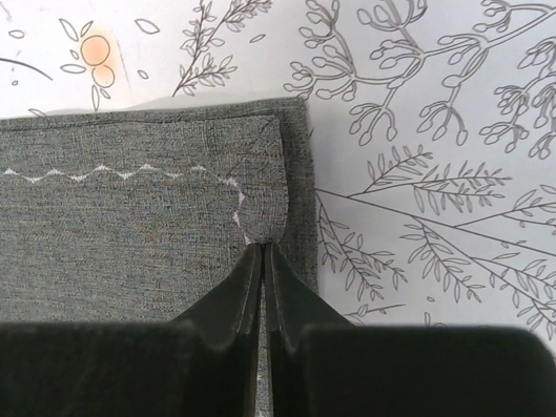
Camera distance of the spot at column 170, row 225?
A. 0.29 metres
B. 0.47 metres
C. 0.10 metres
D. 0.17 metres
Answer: D
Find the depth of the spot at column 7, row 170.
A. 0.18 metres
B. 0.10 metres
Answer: A
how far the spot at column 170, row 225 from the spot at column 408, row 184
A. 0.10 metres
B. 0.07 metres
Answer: A
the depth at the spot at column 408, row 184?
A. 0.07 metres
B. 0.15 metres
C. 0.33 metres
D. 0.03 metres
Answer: B
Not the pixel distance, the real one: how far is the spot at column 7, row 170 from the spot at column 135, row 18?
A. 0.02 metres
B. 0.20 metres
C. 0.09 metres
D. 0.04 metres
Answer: C
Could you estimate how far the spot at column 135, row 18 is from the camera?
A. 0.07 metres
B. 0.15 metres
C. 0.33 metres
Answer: B
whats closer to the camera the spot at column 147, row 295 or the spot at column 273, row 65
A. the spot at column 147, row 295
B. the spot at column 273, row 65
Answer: B
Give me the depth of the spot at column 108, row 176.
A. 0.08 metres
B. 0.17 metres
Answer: B
